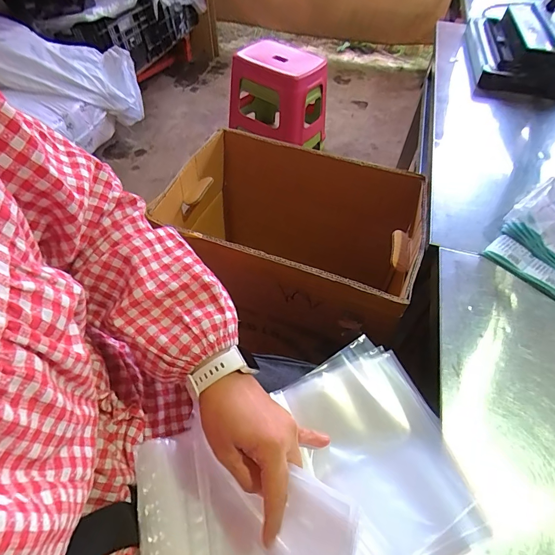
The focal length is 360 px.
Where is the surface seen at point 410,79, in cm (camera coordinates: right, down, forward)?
(70.3, -104.3, 188.8)

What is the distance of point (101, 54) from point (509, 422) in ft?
4.971

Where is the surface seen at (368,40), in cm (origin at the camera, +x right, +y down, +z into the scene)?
(52.9, -137.7, 207.8)

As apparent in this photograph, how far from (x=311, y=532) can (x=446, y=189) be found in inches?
42.67

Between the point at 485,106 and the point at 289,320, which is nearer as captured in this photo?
the point at 289,320

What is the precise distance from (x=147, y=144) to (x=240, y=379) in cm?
150.3

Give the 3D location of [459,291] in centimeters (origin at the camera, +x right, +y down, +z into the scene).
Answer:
(22.8, 1.7, 44.7)

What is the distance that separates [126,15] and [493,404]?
1774 millimetres

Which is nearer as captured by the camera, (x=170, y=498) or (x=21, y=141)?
(x=21, y=141)

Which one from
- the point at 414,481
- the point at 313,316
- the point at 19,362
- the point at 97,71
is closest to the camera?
the point at 19,362

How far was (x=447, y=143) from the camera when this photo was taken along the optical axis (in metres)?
0.992

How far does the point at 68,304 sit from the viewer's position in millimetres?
212

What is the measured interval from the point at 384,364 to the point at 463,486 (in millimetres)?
121

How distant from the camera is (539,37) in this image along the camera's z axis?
0.885m

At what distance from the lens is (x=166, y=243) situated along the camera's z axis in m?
0.324

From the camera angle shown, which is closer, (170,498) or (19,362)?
(19,362)

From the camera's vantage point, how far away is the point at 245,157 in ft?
2.440

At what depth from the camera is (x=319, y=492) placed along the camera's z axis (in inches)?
10.17

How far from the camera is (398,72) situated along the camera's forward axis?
198.4 centimetres

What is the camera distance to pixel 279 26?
222.2 cm

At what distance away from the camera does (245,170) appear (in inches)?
30.37

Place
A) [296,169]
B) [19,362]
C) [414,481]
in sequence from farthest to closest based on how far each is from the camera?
[296,169] > [414,481] > [19,362]

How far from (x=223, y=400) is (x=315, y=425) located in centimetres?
11.9
